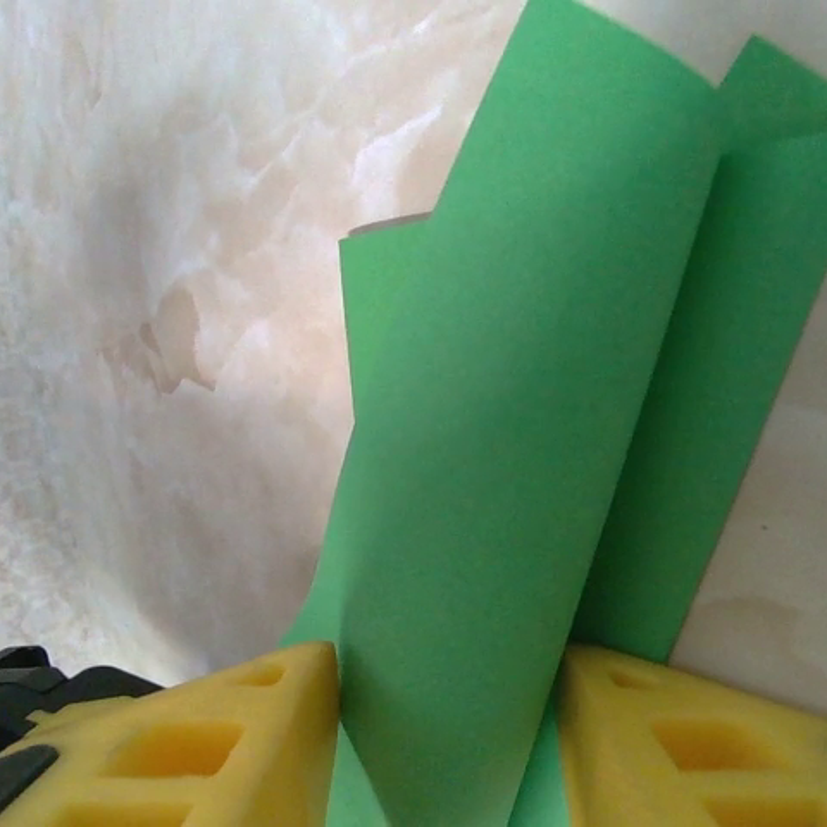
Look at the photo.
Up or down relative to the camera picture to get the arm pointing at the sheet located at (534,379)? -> In the picture, up.
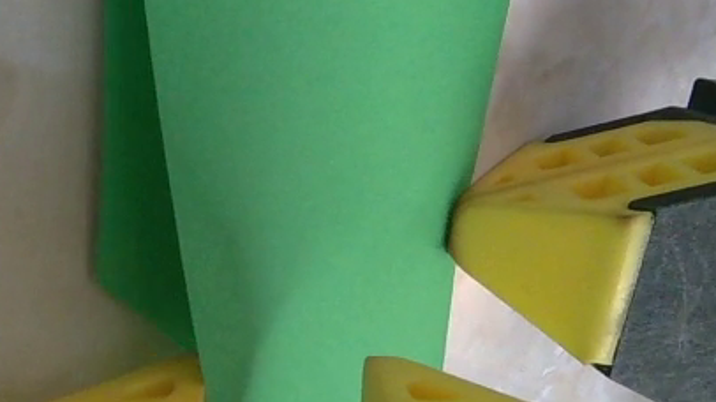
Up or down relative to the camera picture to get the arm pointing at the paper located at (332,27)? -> In the picture, up.
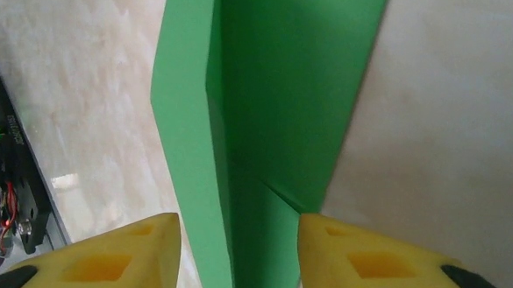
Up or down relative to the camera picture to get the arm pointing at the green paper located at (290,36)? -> In the picture, up.
